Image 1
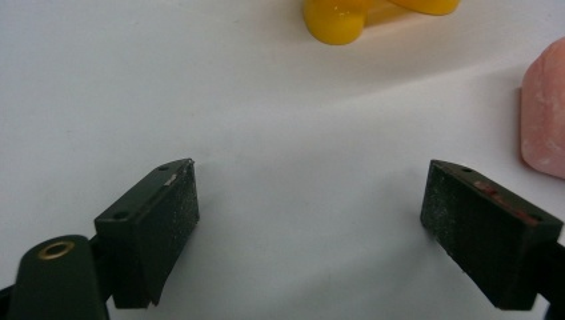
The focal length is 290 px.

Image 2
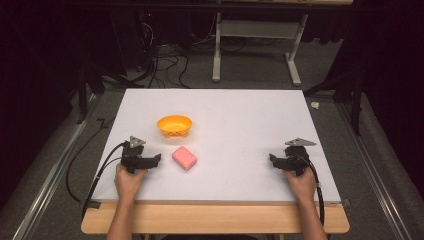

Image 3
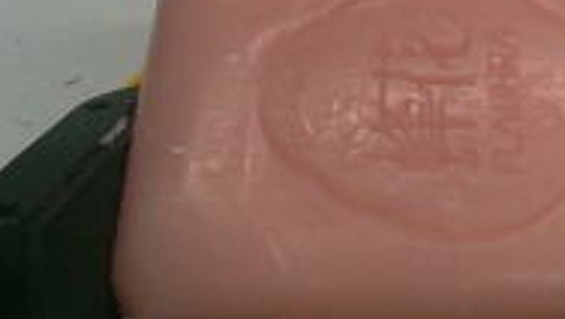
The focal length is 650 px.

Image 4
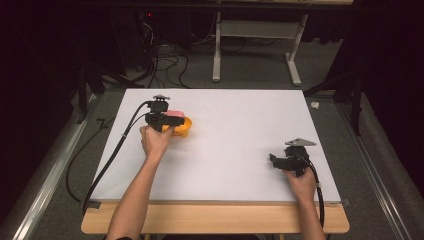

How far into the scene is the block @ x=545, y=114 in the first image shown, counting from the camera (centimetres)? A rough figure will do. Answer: 10 cm, roughly.
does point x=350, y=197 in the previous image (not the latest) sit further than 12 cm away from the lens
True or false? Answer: False.
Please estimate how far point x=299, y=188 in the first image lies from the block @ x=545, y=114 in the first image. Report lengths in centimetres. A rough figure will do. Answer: Somewhere around 9 cm.
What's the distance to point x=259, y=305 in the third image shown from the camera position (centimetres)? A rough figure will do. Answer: Around 7 cm.
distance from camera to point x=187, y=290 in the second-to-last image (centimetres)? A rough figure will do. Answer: Approximately 7 cm.
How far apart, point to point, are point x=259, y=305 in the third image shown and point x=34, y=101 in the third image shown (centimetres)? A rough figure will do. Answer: 14 cm or so.
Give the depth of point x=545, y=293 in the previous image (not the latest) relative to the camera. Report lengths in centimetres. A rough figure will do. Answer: Depth: 7 cm.
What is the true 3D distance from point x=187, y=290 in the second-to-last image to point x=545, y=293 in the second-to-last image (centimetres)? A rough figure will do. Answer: It's about 4 cm.
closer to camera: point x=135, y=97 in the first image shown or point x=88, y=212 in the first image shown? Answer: Point x=88, y=212 in the first image shown is closer.
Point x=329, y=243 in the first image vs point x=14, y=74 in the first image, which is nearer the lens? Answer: Point x=329, y=243 in the first image sits closer.
